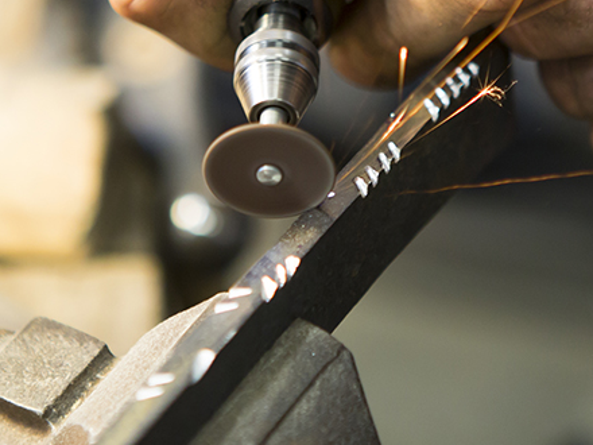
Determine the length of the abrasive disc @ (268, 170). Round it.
2 centimeters.
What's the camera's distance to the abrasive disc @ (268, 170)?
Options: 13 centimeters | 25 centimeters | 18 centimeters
18 centimeters
